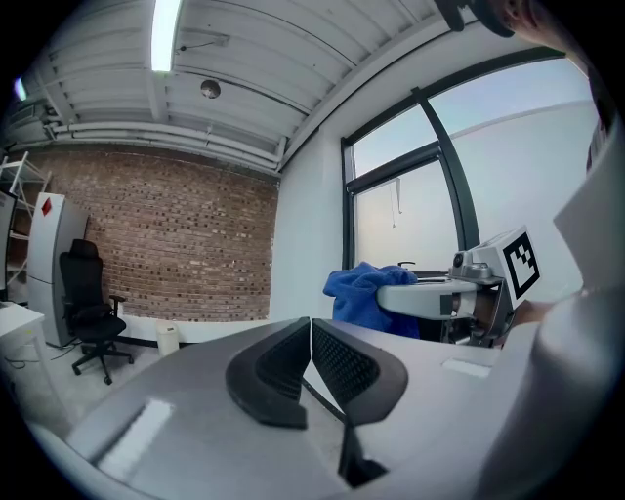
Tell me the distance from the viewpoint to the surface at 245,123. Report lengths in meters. 1.50 meters
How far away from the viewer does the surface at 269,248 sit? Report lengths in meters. 2.07 meters
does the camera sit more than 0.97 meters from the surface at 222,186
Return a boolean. true
